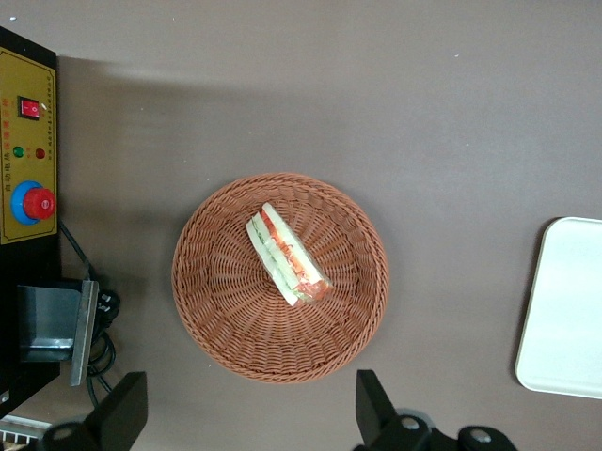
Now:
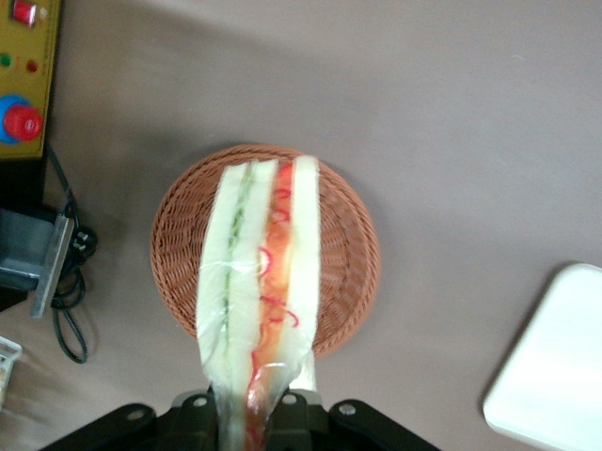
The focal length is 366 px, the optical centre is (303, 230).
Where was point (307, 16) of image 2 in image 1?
[271, 61]
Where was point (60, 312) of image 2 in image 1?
[94, 379]
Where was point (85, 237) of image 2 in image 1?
[108, 299]
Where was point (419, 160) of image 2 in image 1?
[397, 159]
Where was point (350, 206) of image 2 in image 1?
[347, 210]
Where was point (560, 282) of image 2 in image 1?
[549, 238]
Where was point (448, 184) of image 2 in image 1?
[427, 174]
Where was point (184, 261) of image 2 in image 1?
[206, 299]
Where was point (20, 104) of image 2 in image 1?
[35, 188]
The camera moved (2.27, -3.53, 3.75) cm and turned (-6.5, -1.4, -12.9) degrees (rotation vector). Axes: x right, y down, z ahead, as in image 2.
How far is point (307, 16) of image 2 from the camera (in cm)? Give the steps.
In image 1: (271, 61)
Lens distortion: small
With the camera's turn undone = (271, 61) rotated by (6.5, 1.4, 12.9) degrees = (324, 6)
Parallax in x = 324 - 307 = 17 px
Pixels from centre = 324 - 303 = 21 px
Depth = (focal length * move right - pixels from centre * move ahead) / parallax = (366 * 2.27 - 21 * 3.75) / 17 = (830.82 - 78.75) / 17 = 752.07 / 17 = 44.2 cm
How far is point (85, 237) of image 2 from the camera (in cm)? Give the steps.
In image 1: (108, 299)
Lens distortion: small
With the camera's turn undone = (108, 299) rotated by (6.5, 1.4, 12.9) degrees = (115, 213)
Parallax in x = 115 - 85 = 30 px
Pixels from centre = 115 - 303 = -188 px
Depth = (focal length * move right - pixels from centre * move ahead) / parallax = (366 * 2.27 - (-188) * 3.75) / 30 = (830.82 - (-705)) / 30 = 1535.82 / 30 = 51.2 cm
